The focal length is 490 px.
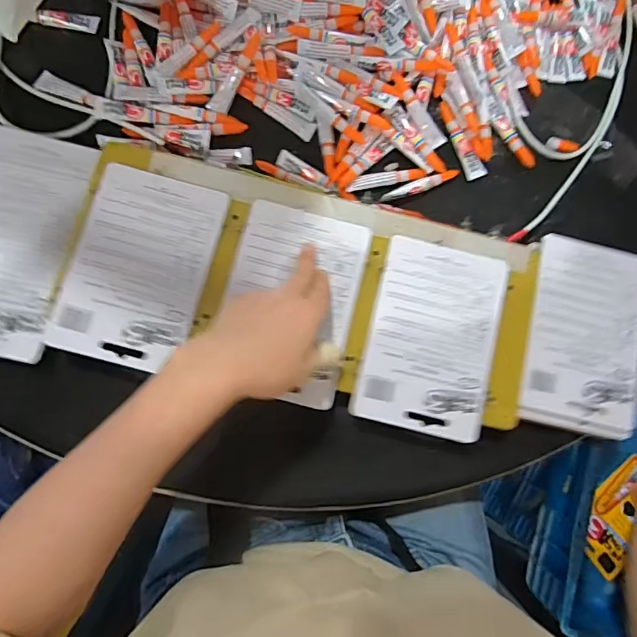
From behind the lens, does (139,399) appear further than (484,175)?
No

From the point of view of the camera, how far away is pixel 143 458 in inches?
11.61

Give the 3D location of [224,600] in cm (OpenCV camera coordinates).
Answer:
(-4.9, 14.9, 27.9)

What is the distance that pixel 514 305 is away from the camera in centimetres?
43.7

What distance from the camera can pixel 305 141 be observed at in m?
0.476

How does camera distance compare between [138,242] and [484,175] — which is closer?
[138,242]

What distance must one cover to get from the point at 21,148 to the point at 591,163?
56.2 centimetres

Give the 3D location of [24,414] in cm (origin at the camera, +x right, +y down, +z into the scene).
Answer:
(-25.1, 8.0, 44.4)

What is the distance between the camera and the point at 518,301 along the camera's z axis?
43.8cm

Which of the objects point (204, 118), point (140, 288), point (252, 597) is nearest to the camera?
point (252, 597)

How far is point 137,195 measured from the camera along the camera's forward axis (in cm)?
43.0

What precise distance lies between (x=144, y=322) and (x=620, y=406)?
43.5cm

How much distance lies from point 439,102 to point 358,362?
287mm

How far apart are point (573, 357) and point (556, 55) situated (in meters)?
0.331

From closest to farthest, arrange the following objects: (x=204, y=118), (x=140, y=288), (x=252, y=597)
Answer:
(x=252, y=597), (x=140, y=288), (x=204, y=118)

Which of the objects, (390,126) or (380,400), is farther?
(390,126)

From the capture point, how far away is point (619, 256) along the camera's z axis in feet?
1.482

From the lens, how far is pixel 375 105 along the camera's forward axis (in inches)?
18.50

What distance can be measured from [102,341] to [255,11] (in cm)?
34.7

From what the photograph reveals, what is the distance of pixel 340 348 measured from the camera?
1.401 feet

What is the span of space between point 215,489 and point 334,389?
0.146 meters

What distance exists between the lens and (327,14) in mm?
465

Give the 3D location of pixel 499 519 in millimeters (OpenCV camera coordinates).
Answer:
(412, 449, 1123)
